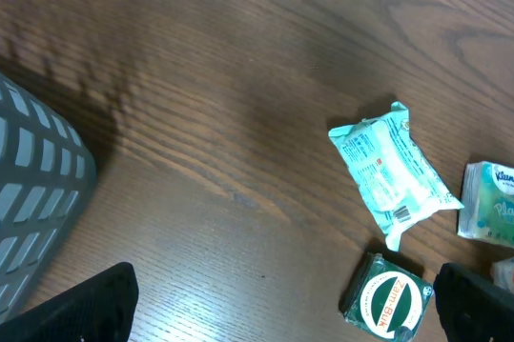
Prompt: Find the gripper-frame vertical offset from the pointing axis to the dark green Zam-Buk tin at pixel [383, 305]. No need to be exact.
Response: The up/down move of the end effector in its own frame that lines it up with the dark green Zam-Buk tin at pixel [383, 305] is 15 centimetres down.

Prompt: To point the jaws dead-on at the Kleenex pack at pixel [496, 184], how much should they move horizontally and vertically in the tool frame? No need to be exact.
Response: The in-plane displacement from the gripper axis to the Kleenex pack at pixel [496, 184] amounts to 20 centimetres right and 6 centimetres down.

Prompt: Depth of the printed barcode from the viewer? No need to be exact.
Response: Around 27 centimetres.

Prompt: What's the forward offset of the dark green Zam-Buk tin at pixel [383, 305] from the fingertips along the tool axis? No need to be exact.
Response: Roughly 12 centimetres ahead of the tips.

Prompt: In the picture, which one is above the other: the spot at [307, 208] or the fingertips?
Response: The spot at [307, 208] appears above the fingertips in the picture.

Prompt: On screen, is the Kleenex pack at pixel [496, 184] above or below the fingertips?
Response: In the photo, the Kleenex pack at pixel [496, 184] is above the fingertips.

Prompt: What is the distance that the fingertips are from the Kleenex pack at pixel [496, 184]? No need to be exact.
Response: About 28 centimetres from the Kleenex pack at pixel [496, 184].

